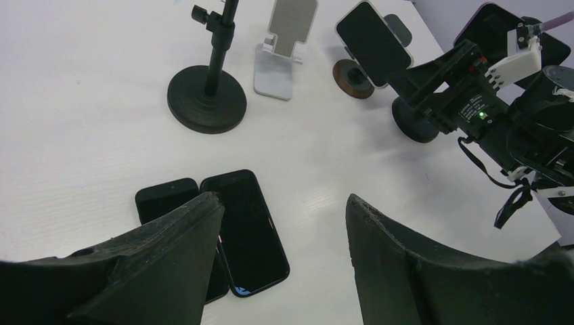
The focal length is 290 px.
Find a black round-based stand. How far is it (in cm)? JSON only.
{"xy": [415, 126], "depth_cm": 57.2}
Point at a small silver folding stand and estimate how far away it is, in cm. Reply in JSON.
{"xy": [268, 66], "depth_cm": 50.0}
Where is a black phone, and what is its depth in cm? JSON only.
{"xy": [373, 44], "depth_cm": 50.0}
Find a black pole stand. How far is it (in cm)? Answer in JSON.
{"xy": [206, 94], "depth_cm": 41.3}
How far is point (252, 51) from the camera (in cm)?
51.0
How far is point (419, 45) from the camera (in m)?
0.744
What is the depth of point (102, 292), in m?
0.059
